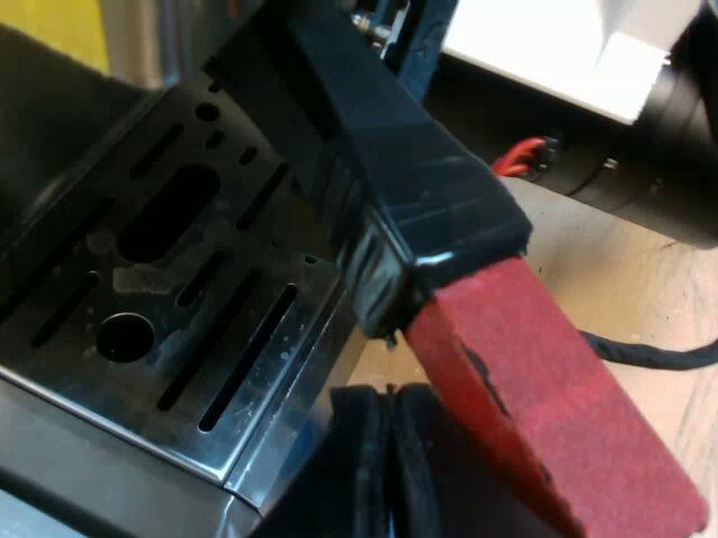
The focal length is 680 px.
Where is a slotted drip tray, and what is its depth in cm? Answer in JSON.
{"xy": [160, 322], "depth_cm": 24.3}
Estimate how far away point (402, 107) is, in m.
0.113
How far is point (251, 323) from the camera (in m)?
0.252
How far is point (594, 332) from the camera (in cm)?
35.8
